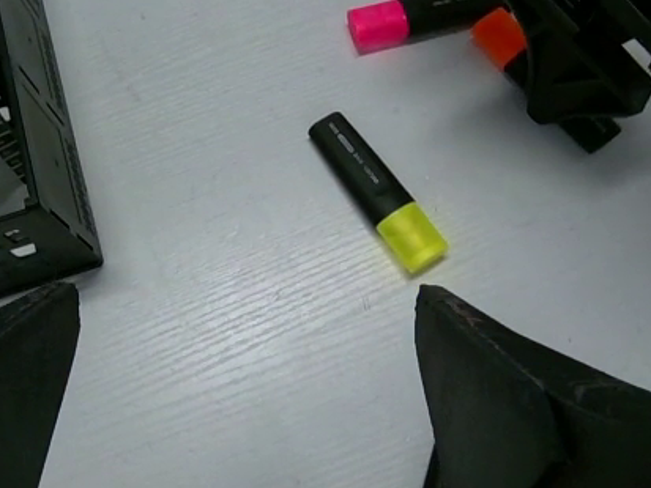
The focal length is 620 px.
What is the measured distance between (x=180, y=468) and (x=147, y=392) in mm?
43

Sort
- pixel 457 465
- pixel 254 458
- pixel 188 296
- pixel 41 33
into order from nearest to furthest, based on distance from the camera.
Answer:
pixel 457 465 → pixel 254 458 → pixel 188 296 → pixel 41 33

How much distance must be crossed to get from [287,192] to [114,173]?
0.349 ft

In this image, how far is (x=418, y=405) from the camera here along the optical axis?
12.99 inches

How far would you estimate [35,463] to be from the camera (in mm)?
119

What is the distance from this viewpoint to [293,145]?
374 mm

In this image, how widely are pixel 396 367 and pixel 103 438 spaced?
0.525 feet

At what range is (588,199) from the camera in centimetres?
36.8

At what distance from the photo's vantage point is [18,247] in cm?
29.0

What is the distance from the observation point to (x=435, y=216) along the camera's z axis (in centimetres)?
36.3

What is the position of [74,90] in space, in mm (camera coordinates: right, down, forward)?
(-161, -99, 382)

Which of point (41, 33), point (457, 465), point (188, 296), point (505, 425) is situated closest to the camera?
point (505, 425)

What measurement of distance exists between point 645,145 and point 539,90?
0.085 metres

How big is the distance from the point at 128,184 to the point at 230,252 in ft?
0.252

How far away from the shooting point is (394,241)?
0.344 meters

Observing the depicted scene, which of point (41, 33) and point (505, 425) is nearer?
point (505, 425)

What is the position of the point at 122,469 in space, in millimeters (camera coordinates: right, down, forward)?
(-106, 118, 315)

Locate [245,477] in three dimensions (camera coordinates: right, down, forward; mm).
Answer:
(-41, 120, 316)

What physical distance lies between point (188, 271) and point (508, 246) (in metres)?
0.181

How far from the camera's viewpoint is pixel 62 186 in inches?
12.04

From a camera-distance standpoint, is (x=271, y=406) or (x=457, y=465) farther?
(x=271, y=406)

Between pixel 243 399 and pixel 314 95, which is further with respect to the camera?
pixel 314 95

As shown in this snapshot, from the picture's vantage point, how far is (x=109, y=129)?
1.227 ft
